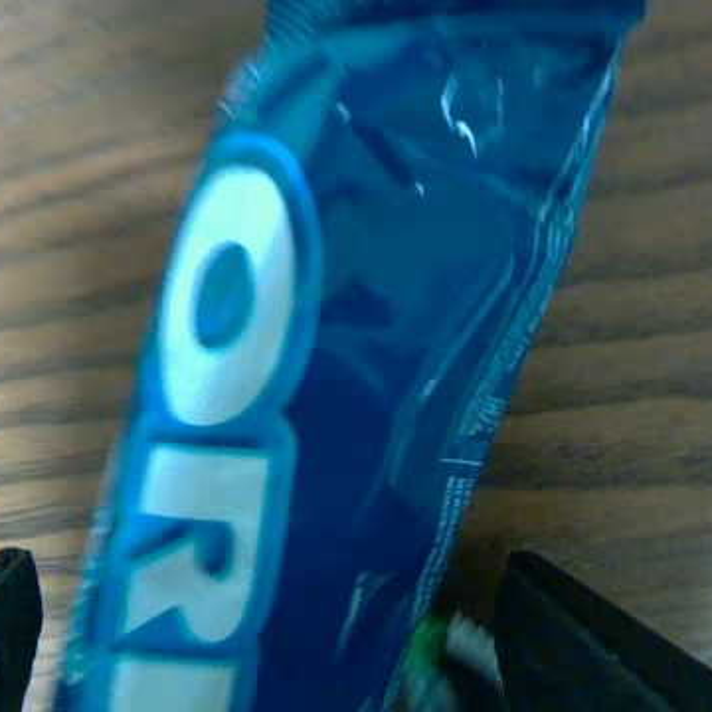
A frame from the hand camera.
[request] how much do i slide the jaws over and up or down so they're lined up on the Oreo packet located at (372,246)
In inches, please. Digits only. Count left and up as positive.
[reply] -0.5, 2.1
